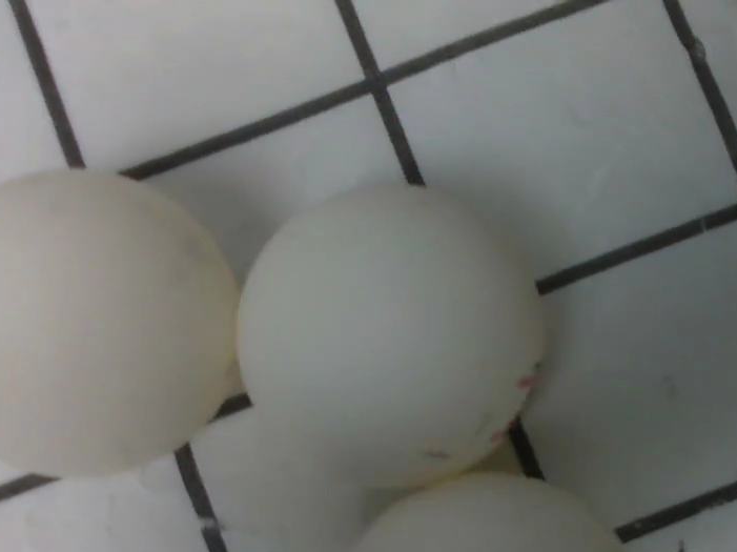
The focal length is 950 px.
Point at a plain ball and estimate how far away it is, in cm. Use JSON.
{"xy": [73, 306], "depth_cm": 11.9}
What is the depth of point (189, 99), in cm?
15.6
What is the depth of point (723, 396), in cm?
15.1
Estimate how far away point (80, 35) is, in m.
0.157
